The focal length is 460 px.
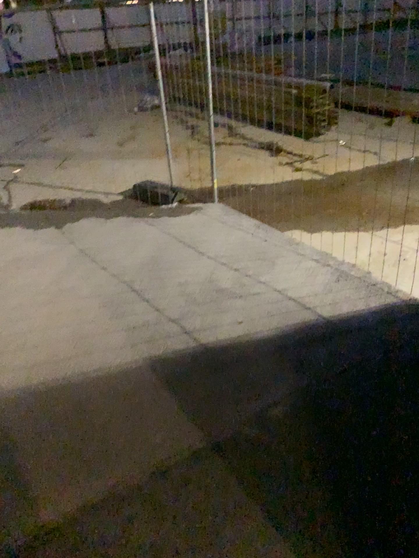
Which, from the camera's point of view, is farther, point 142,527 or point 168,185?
point 168,185

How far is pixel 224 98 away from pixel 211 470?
2.97m

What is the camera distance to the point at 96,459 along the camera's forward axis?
1.73 meters

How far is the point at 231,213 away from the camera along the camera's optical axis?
4055 millimetres

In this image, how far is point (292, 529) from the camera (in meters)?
1.41

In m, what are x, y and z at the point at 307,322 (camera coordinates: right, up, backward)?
(0.52, -0.26, -2.41)

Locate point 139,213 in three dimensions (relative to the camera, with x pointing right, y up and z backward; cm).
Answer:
(-64, 55, -431)

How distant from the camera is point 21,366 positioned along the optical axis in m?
2.35

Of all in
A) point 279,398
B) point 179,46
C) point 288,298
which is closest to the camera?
point 279,398

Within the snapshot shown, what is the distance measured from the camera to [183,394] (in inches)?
79.4

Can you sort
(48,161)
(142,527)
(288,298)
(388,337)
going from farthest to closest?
(48,161) > (288,298) > (388,337) > (142,527)

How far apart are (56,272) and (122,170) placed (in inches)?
57.8

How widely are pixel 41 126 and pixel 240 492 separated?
12.6ft

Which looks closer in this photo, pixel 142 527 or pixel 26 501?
pixel 142 527

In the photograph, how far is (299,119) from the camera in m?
3.18

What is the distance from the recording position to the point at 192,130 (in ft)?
13.8

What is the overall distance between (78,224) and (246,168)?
1612mm

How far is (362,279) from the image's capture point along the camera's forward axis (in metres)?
2.74

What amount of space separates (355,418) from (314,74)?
6.81 feet

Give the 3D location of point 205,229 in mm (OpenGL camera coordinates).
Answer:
(-28, 361, -3787)

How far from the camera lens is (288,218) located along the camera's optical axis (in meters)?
3.62

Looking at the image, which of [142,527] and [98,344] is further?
[98,344]

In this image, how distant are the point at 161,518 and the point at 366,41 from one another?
245cm
